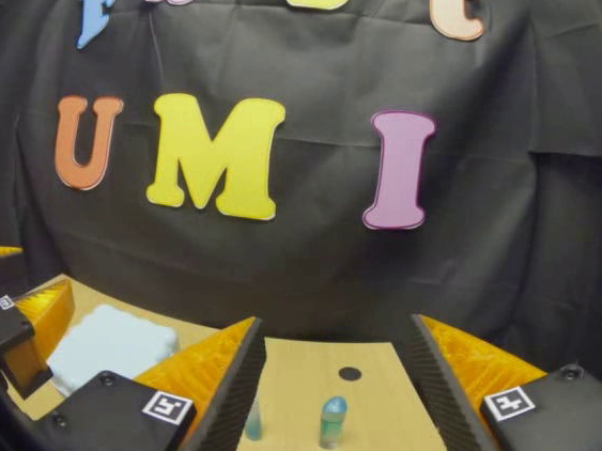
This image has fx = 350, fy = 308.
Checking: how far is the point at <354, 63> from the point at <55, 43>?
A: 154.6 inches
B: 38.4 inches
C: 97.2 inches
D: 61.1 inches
B
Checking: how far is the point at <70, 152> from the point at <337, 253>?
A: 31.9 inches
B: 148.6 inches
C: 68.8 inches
A
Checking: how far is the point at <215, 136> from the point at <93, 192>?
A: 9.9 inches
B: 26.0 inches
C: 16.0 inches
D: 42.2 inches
C
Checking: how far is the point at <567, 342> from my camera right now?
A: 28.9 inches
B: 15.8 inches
A
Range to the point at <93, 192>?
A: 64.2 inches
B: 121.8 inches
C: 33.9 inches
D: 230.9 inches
C
